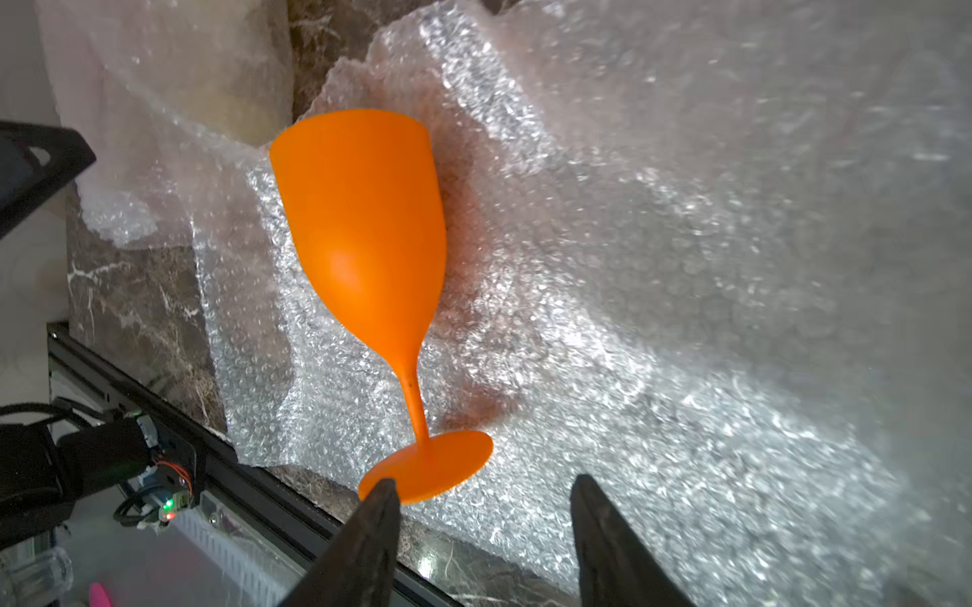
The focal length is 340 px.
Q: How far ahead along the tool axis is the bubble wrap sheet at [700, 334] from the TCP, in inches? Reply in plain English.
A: Close to 2.8 inches.
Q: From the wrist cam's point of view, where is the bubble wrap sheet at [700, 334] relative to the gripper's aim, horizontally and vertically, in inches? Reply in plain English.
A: Jog 3.9 inches right and 0.2 inches up.
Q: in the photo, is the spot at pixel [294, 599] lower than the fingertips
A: Yes.
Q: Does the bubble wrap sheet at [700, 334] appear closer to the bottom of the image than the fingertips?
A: No.
